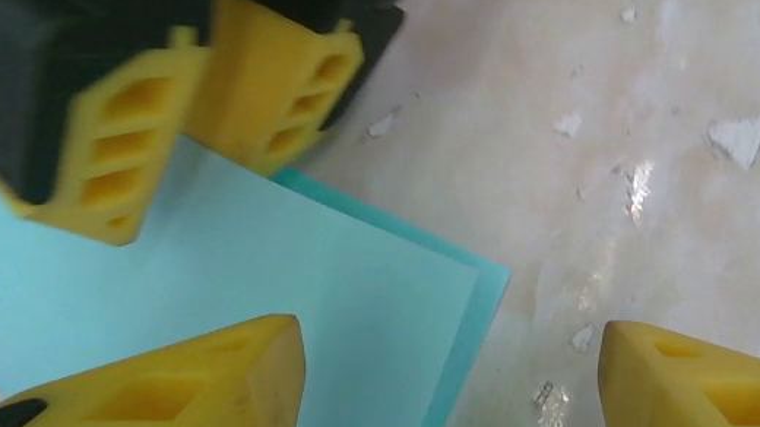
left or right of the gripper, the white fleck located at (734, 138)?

Right

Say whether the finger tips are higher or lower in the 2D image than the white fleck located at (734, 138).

Lower

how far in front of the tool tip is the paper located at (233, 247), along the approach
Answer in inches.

Roughly 1.6 inches

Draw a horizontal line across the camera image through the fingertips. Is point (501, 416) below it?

Yes

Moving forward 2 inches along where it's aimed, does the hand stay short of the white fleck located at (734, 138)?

Yes

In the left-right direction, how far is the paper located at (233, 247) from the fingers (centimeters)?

Left 5.1 centimeters

